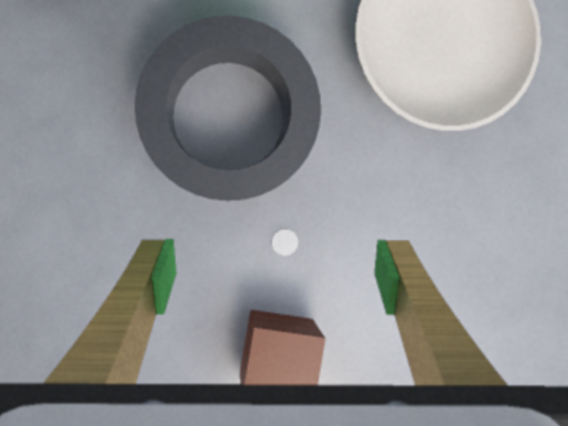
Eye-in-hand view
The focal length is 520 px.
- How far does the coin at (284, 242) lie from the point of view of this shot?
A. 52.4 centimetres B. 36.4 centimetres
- B
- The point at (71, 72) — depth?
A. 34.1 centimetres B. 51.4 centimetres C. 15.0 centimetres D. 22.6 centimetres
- A
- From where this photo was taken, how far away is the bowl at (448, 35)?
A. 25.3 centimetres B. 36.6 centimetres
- B
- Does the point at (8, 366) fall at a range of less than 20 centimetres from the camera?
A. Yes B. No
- B
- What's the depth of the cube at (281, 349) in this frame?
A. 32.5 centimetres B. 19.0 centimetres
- A
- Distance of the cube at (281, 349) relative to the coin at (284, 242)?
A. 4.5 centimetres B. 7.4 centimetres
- B
